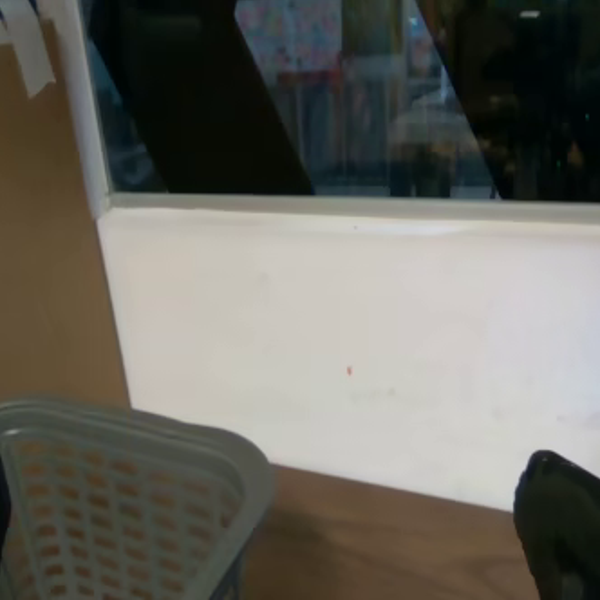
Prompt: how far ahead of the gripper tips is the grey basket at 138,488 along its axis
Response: 11.4 in forward.

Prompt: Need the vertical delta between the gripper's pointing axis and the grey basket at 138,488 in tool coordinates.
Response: Nudge it 12.0 in down.

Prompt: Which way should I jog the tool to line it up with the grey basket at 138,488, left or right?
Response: Left, no doubt.

